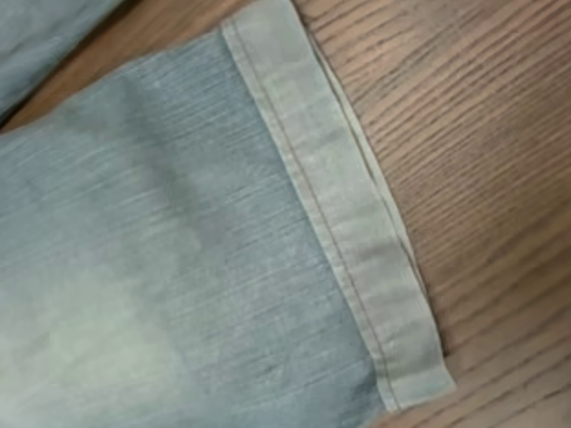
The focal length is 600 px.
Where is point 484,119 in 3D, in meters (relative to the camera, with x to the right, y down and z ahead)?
(0.088, -0.041, 0.265)

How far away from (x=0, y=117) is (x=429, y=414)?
10.88 inches

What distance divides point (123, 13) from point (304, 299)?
6.75 inches

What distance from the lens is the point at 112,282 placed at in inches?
12.55

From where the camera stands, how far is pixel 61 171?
1.056 ft

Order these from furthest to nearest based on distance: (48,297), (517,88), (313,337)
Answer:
(48,297), (313,337), (517,88)

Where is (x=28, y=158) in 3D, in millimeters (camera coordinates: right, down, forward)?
(-142, -31, 326)

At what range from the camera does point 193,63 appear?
0.298m

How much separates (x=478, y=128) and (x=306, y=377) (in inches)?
5.68

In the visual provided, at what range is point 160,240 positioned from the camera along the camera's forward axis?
310 mm

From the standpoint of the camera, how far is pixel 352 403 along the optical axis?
0.289 m

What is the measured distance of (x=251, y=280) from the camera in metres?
0.299

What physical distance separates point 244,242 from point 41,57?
149 mm

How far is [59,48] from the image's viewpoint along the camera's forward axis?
0.316 metres

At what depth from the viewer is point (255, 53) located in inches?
11.37

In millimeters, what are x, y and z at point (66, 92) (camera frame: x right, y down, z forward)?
(-117, -65, 317)

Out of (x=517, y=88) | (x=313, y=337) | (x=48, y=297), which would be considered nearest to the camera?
(x=517, y=88)

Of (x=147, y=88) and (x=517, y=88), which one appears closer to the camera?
(x=517, y=88)

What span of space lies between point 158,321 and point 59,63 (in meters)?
0.147

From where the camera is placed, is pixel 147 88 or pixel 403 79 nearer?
pixel 403 79

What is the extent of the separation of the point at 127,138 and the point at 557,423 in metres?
0.250

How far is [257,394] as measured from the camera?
0.991 feet

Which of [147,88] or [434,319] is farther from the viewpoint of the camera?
[147,88]
